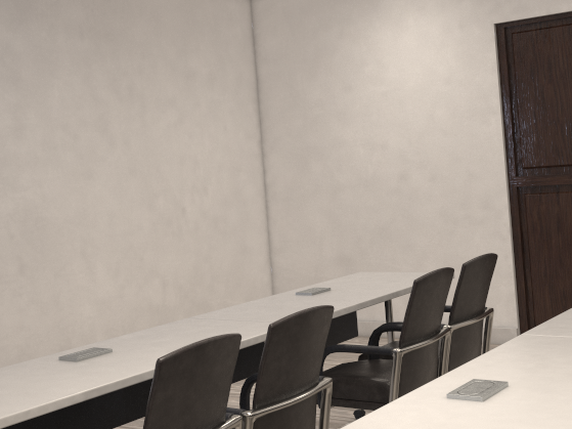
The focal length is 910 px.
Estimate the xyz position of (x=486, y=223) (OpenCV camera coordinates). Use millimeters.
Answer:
(1480, 64, 6806)

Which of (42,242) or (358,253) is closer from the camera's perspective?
(42,242)

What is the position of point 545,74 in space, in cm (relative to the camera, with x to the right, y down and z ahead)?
(185, -100, 650)

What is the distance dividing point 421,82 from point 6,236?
3.31 meters

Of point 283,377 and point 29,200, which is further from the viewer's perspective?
point 29,200

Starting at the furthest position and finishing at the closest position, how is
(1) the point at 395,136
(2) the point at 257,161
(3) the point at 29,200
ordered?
(2) the point at 257,161
(1) the point at 395,136
(3) the point at 29,200

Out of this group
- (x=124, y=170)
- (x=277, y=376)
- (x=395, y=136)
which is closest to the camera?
(x=277, y=376)

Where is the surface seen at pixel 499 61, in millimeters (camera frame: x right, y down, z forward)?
(1563, -1117, 6670)

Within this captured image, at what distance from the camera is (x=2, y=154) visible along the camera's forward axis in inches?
222

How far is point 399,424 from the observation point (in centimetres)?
219

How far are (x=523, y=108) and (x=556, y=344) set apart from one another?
394cm

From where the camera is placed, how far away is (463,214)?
22.7 feet

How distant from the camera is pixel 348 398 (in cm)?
394

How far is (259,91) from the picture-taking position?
7.88 m

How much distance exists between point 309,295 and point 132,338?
1.12 metres

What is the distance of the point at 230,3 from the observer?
7.61m

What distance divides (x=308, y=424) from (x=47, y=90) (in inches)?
140

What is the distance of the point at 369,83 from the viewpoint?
7253 millimetres

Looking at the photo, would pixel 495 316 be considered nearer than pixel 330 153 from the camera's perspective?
Yes

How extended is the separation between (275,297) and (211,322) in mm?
655

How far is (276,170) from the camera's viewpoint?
7.84m

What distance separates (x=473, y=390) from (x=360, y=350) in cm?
140

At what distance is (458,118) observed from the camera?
6.85m
